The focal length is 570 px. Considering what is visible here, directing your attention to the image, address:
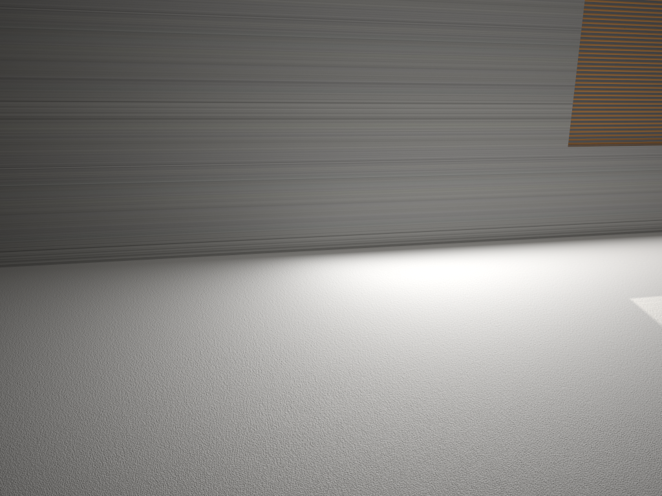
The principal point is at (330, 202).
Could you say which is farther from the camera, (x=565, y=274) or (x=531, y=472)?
(x=565, y=274)

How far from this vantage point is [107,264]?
344 cm

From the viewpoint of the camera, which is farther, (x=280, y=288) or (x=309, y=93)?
(x=309, y=93)

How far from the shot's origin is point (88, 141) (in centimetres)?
330

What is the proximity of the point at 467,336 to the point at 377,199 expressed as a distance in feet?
4.52

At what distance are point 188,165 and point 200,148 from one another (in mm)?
124

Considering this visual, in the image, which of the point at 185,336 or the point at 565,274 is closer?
the point at 185,336

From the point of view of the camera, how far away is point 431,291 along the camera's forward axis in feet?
10.2

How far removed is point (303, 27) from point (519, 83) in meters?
1.50

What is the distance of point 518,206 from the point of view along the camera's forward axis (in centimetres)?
403

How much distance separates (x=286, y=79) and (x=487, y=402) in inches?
86.2

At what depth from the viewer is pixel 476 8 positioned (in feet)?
11.9

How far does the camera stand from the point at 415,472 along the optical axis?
5.65 feet

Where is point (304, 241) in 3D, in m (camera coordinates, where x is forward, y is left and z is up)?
(3.74, 0.17, -0.26)

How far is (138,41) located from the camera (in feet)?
10.6

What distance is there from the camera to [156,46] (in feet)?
10.7

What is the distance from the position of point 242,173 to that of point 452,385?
74.9 inches

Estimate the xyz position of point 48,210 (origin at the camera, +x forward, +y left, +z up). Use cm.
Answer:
(334, 165, -5)

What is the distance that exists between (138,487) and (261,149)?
222 cm

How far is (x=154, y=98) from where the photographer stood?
131 inches

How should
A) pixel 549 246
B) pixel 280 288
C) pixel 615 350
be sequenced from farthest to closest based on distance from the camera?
1. pixel 549 246
2. pixel 280 288
3. pixel 615 350

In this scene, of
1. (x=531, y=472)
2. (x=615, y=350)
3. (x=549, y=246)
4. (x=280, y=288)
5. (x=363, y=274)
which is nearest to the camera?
(x=531, y=472)

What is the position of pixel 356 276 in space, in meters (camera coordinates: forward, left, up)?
(3.32, -0.15, -0.43)
